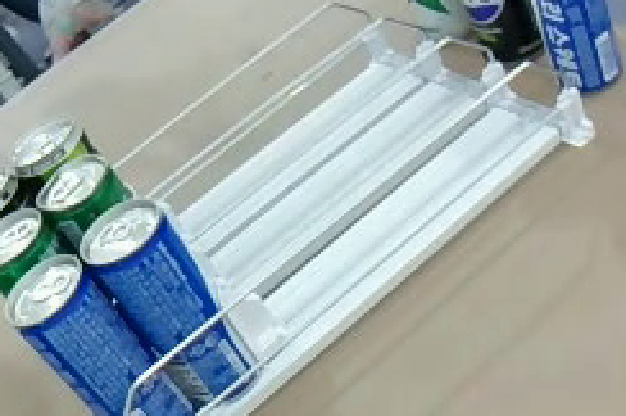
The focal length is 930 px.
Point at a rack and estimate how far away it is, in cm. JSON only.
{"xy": [324, 188], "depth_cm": 68.3}
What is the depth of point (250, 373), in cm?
57.4
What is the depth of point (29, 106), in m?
1.069
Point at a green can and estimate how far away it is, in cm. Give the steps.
Pixel: (83, 188)
Endpoints: (53, 220), (108, 171)
Span in pixels = sqrt((108 - 53)^2 + (220 - 171)^2) = 74 px
Actual span: about 4.6 cm
Distance = focal length * actual span / span in pixels = 930 * 4.6 / 74 = 57.8 cm
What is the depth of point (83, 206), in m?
0.560
